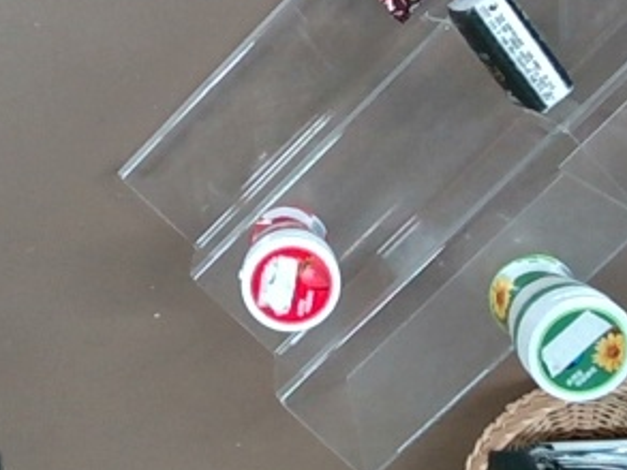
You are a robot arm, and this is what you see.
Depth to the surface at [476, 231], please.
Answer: 57.7 centimeters
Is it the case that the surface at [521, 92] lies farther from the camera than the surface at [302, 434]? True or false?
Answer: False
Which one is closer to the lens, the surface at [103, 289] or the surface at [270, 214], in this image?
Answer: The surface at [270, 214]
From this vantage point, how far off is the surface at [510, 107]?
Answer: 59.3 centimeters
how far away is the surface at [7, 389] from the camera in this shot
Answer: 63.4 centimeters
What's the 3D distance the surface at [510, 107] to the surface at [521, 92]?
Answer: 14.1 centimeters
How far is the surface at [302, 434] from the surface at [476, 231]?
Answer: 20.4 centimeters
